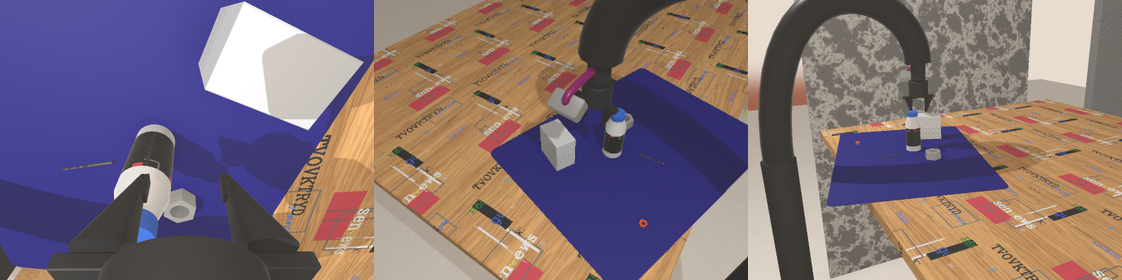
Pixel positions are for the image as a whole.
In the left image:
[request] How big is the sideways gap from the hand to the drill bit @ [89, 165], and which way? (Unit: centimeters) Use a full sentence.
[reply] Taken left-right from the claw, the drill bit @ [89, 165] is located 11.2 centimeters to the left.
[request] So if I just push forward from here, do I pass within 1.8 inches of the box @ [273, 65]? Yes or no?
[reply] no
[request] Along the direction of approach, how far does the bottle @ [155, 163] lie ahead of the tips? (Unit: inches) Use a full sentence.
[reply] Moving straight along its axis, the tool tip reaches the level of the bottle @ [155, 163] after 1.5 inches.
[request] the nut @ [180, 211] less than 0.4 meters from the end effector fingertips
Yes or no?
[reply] yes
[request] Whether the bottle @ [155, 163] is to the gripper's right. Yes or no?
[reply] no
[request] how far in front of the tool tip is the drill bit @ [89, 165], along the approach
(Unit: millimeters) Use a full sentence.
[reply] Projected onto the approach axis, the distance from the fingertips to the drill bit @ [89, 165] comes to 96 millimeters.
